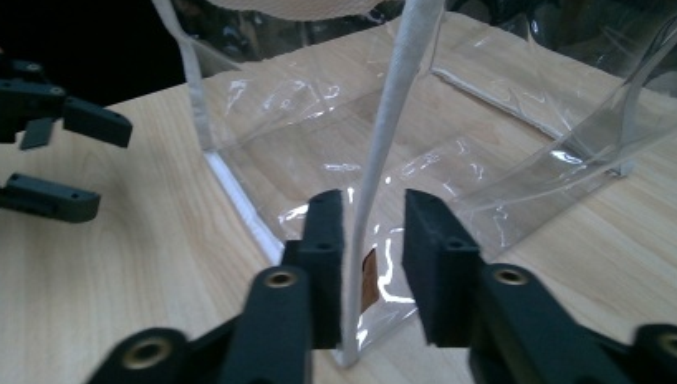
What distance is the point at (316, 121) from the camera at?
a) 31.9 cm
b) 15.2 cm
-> a
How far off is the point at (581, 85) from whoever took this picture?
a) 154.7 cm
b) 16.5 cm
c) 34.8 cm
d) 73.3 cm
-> c
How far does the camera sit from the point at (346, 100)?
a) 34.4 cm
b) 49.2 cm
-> a
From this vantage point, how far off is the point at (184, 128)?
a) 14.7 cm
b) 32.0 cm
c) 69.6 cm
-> b
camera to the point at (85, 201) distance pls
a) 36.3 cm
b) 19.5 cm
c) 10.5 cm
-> b
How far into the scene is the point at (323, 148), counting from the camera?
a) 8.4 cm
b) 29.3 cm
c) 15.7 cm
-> b
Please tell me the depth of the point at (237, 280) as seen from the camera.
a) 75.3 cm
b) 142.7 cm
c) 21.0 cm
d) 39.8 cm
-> c
